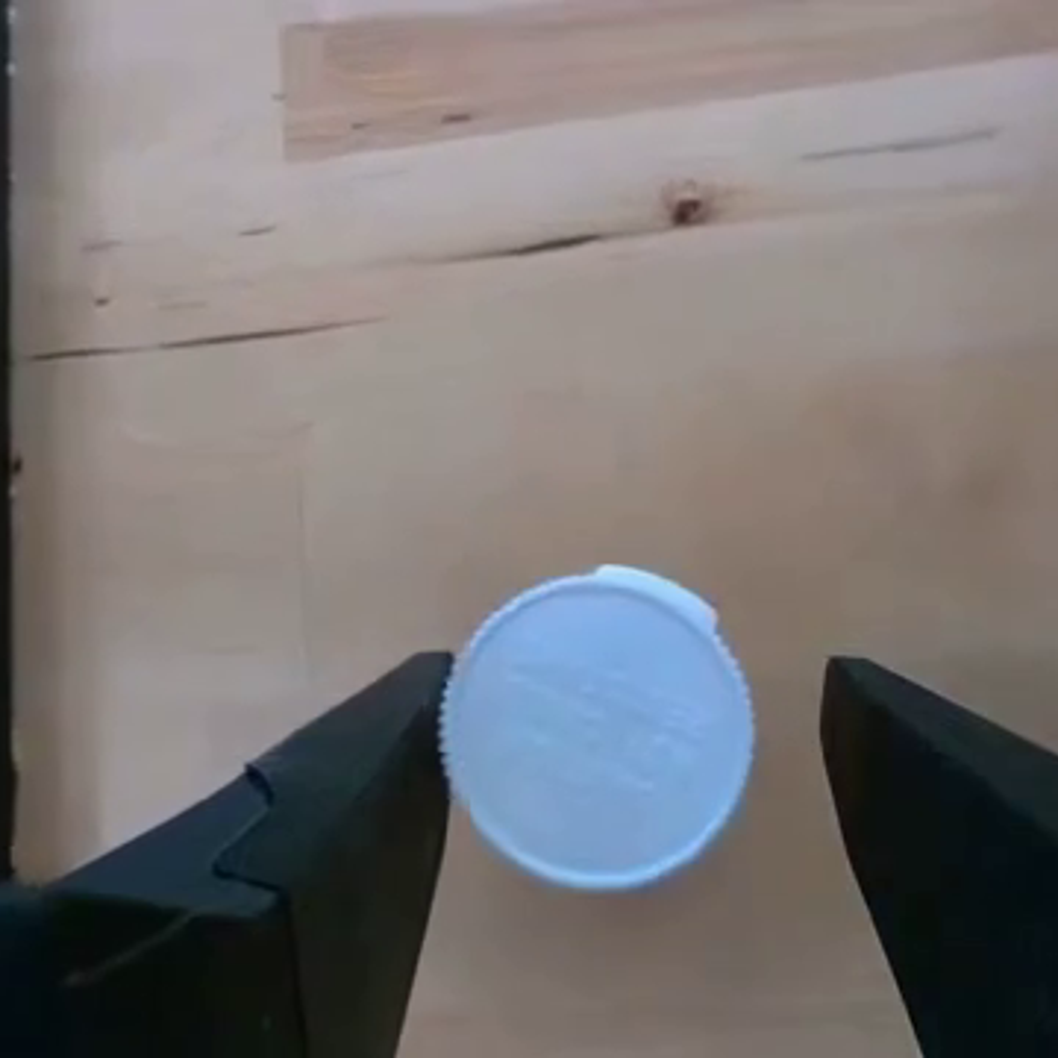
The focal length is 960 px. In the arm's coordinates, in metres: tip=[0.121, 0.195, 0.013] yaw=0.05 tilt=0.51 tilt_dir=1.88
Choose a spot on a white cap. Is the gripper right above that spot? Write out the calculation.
White cap: pixel (595, 709)
Where the gripper would land: (658, 702)
Error right in the image ≈ -0.004 m
Error up in the image ≈ 0.000 m
Image right, in the arm's axes = (cos(yaw), sin(yaw)) = (cos(0.05), sin(0.05)) = (0.999, 0.050)
Image up, in the arm's axes = (-sin(yaw), cos(yaw)) = (-0.050, 0.999)
Move = error right * image right + error up * image up = -0.004 * (0.999, 0.050) + 0.000 * (-0.050, 0.999) = (-0.004, 0.000) m
New position = tip + move = (0.121, 0.195) + (-0.004, 0.000) = (0.117, 0.195) m
Length of the move = sqrt((-0.004)^2 + 0.000^2) = 0.004 m
Lined up (within 0.02 m)? 0.004 < 0.02, so yes
